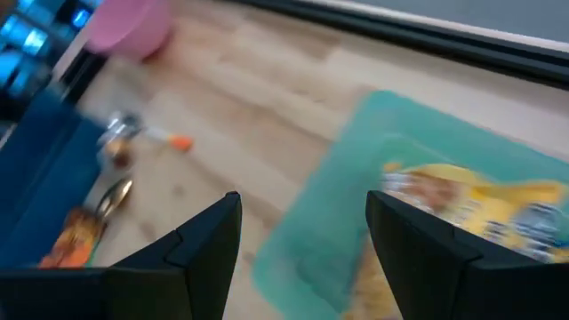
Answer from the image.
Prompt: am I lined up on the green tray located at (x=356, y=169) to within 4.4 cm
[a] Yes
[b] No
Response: [b]

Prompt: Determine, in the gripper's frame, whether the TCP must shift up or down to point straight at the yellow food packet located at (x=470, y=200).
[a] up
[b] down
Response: [b]

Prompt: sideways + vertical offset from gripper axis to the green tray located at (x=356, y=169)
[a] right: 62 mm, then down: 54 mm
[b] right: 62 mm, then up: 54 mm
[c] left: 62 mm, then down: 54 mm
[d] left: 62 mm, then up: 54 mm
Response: [a]

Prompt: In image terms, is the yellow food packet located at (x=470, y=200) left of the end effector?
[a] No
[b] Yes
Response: [a]

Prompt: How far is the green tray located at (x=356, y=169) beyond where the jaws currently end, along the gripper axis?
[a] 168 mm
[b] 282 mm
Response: [a]

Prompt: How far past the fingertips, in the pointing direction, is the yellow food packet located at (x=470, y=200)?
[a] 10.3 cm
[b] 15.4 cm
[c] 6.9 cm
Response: [c]

